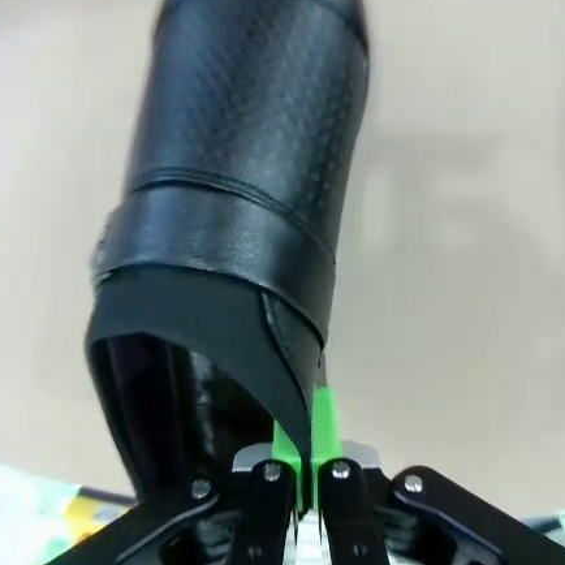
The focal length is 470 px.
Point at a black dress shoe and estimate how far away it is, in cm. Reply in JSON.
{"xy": [215, 258], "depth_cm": 10.7}
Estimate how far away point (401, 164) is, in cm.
23.8
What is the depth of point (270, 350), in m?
0.109
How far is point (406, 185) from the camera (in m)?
0.240
